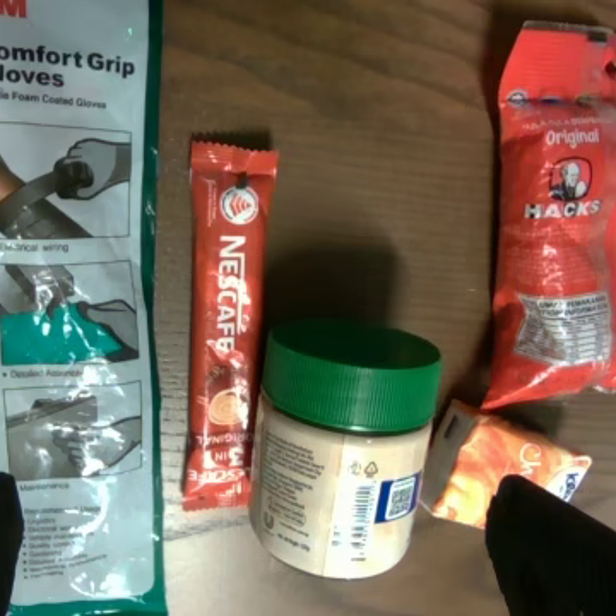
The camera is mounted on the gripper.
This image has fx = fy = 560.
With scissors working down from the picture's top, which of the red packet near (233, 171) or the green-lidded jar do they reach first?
the red packet
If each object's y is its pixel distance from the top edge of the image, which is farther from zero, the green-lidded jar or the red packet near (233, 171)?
the green-lidded jar
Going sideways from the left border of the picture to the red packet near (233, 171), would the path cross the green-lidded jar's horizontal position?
no
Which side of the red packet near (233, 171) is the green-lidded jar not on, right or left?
left
